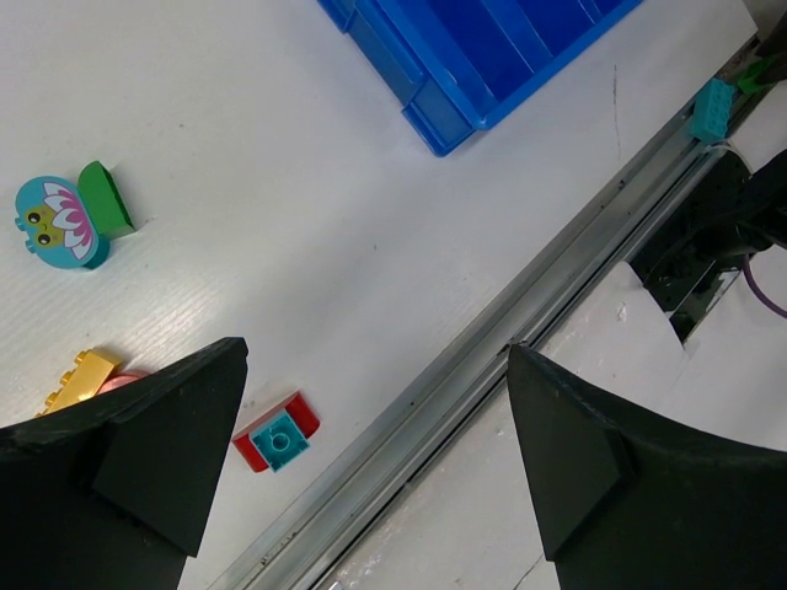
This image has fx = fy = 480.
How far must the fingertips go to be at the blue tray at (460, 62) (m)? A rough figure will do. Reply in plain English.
Straight-line range from the fingertips to the blue tray: 0.37 m.
